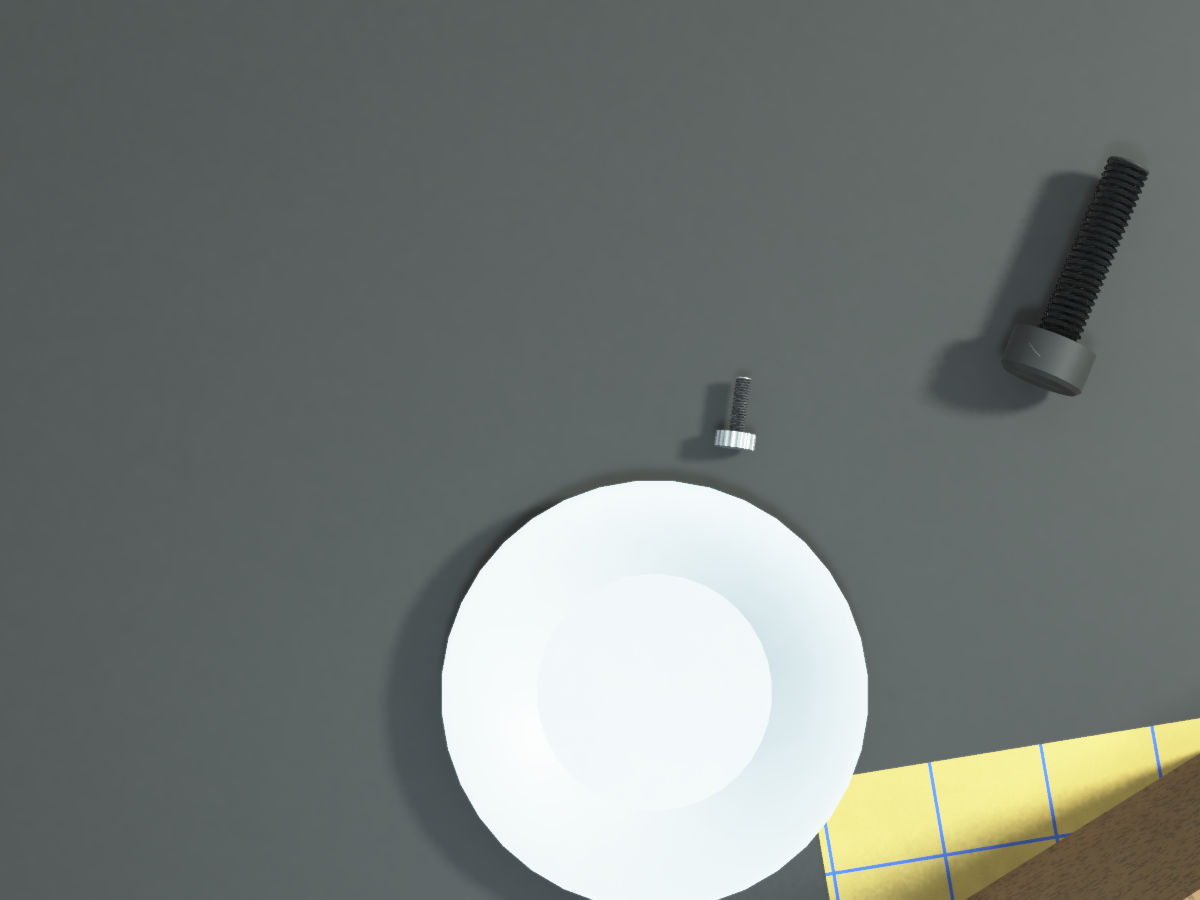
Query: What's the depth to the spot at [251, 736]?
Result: roughly 832 mm
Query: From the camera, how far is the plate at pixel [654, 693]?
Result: roughly 826 mm
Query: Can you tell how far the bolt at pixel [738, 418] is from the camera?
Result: roughly 826 mm
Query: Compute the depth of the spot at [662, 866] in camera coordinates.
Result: roughly 814 mm
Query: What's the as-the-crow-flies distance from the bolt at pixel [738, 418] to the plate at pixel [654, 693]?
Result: roughly 102 mm
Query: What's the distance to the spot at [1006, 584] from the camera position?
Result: roughly 831 mm
